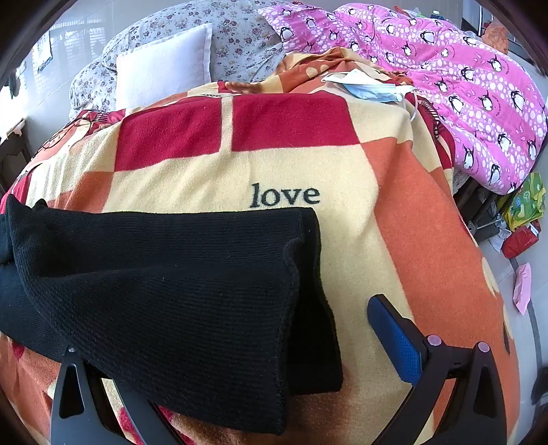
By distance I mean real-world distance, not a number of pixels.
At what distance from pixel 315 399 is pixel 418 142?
1.115ft

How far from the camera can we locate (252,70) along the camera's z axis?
0.586 metres

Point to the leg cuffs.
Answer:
(308, 308)

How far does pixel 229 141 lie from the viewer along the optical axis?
0.587 feet

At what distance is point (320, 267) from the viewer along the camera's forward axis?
4.94 inches

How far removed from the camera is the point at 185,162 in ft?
0.568

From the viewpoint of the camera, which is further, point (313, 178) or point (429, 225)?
point (313, 178)

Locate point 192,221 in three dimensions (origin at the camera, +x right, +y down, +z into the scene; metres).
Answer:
(-0.055, -0.009, 0.129)

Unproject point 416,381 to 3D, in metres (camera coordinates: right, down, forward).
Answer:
(0.053, 0.055, 0.052)

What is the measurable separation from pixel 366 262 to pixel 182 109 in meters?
0.221

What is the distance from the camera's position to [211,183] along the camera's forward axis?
0.166 metres

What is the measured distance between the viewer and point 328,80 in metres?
0.309

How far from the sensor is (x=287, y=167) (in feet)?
0.576

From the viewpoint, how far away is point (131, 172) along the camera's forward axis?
0.558 feet

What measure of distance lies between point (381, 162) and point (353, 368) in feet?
0.526

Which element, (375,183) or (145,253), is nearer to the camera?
(145,253)

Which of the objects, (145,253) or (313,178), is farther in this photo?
(313,178)

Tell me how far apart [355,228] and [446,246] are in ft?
0.250
